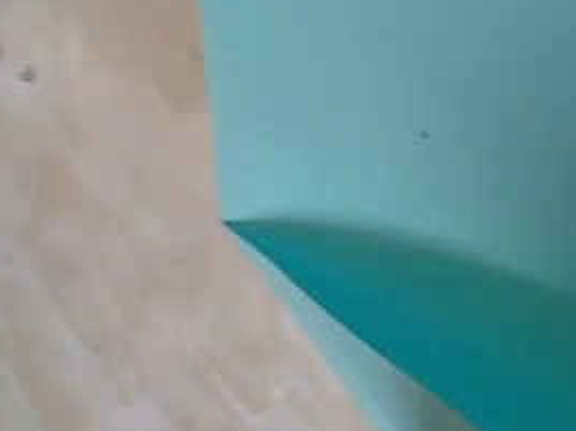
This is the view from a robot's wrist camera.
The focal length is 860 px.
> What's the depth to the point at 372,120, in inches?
4.6 inches
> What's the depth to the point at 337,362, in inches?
5.3 inches
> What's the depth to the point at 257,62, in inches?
5.1 inches
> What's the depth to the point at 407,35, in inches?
4.3 inches
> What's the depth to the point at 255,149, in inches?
5.3 inches
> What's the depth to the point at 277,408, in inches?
5.8 inches
